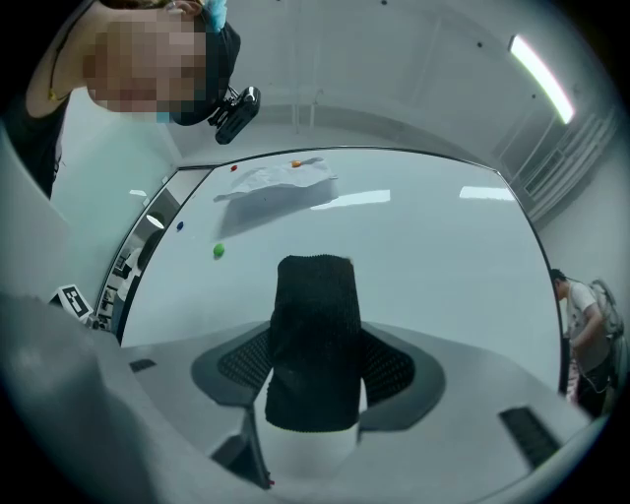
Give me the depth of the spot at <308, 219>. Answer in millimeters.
304

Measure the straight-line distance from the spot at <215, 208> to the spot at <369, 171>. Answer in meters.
0.464

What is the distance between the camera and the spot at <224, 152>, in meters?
1.318

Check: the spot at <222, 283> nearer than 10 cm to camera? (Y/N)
N.

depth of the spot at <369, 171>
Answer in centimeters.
36.0

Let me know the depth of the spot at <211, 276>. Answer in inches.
10.8

